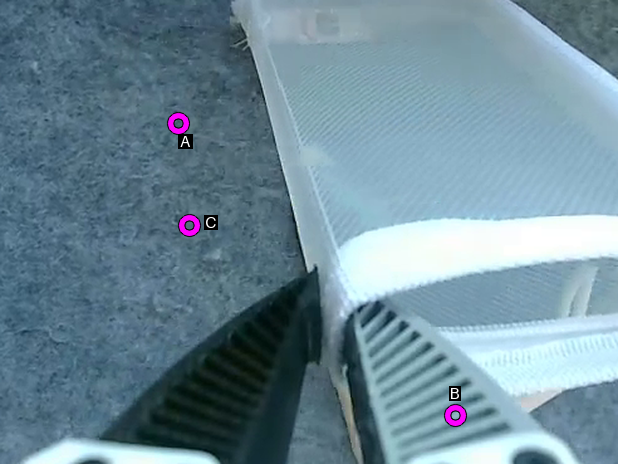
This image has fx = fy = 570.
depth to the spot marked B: 0.086 meters.
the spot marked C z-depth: 0.294 meters.
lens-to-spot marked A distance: 0.293 meters.
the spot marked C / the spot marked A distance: 0.053 meters.
